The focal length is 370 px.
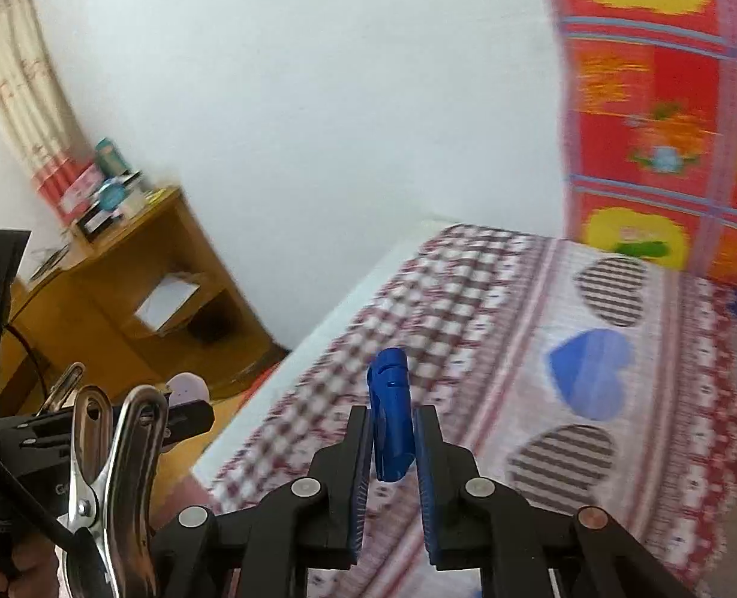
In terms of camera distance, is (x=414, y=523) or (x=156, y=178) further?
(x=156, y=178)

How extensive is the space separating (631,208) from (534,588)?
0.34 meters

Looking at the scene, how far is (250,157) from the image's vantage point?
0.63 meters

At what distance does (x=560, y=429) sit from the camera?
21.4 centimetres

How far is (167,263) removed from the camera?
1.34 metres

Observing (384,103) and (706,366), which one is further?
(384,103)

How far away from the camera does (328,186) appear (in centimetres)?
54.9

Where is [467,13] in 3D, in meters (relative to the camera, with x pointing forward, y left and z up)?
(0.246, -0.081, 0.256)

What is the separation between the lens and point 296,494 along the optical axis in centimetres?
7.4

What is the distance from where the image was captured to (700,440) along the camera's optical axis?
0.526ft

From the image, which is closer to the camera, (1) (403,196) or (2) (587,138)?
(2) (587,138)

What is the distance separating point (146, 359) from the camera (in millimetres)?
1360

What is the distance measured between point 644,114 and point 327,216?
492 mm

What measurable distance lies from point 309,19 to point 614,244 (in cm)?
42.2

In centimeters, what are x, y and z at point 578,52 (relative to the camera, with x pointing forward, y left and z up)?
(20.7, -15.8, 19.8)

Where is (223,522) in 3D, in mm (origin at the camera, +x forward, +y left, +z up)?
(67, 34, -49)

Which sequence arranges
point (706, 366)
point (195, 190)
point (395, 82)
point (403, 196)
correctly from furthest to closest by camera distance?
point (195, 190) > point (403, 196) > point (395, 82) > point (706, 366)

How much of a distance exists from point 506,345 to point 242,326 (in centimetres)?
131.7

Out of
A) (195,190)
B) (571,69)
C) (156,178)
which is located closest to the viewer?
(571,69)

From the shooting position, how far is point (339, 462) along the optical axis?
0.292 ft

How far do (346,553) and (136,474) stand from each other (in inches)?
1.96

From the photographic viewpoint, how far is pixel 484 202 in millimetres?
391

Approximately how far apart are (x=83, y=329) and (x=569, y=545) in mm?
1817
